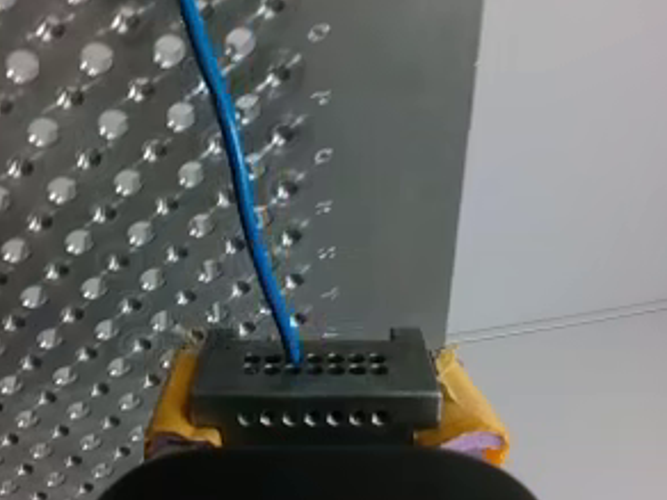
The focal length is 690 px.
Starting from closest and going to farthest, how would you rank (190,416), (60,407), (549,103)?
1. (190,416)
2. (60,407)
3. (549,103)

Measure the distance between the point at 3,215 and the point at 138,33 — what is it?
73 millimetres

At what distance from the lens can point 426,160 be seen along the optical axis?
0.768 feet

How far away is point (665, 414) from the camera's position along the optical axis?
982 mm

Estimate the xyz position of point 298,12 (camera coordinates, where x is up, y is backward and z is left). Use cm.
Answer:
(6.6, -19.6, 1.0)

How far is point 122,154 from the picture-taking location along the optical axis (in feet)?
0.684

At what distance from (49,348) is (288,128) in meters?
0.120

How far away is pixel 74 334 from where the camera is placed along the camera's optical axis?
0.803 feet

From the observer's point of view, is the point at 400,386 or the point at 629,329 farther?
the point at 629,329

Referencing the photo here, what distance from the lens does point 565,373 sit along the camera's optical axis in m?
1.037

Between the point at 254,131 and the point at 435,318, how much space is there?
0.113m

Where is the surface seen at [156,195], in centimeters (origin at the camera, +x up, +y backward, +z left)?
(1.8, -21.9, 5.7)

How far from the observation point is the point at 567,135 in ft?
2.939

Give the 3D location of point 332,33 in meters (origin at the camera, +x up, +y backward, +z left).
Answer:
(0.062, -0.202, 0.000)

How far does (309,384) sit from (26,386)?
18.6 cm

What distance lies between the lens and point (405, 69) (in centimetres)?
21.3

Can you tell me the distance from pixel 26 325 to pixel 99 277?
0.033m

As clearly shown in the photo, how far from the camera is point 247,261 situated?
0.243 meters

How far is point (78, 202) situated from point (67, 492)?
151mm

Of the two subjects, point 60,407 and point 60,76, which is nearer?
point 60,76

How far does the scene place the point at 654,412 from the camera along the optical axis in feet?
3.232

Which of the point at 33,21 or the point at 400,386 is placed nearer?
the point at 400,386

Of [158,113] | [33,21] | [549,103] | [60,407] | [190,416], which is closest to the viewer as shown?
[190,416]
